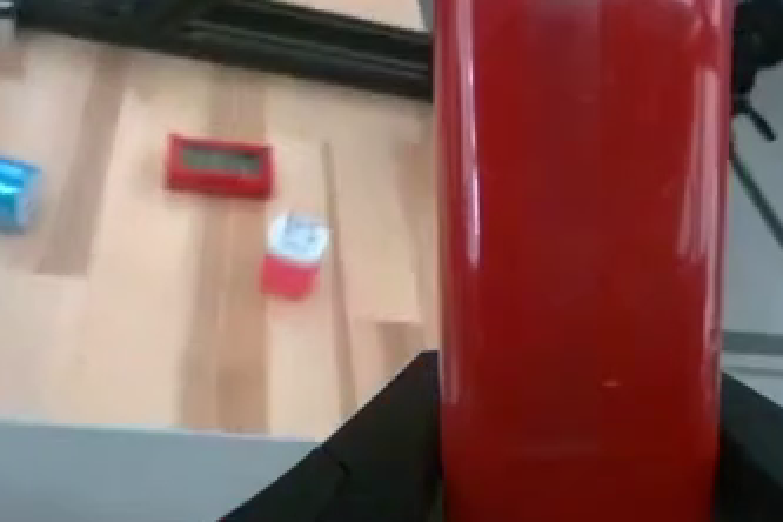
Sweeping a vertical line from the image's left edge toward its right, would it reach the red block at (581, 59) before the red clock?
no
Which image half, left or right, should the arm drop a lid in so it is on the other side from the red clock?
right
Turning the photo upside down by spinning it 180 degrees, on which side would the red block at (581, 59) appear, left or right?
left
